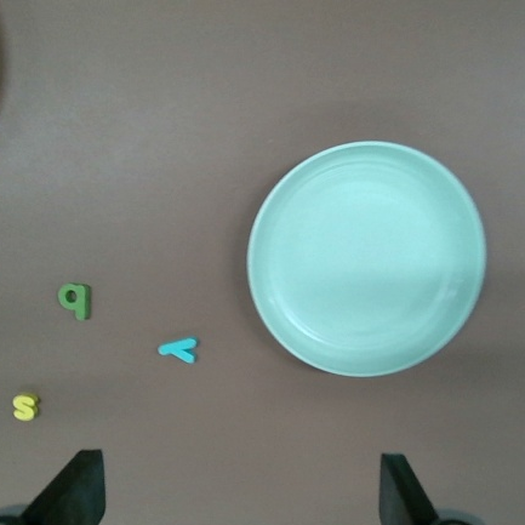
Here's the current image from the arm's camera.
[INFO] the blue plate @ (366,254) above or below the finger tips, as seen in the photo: above
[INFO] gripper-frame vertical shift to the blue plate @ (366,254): up 0.065 m
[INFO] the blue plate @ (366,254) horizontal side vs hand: right
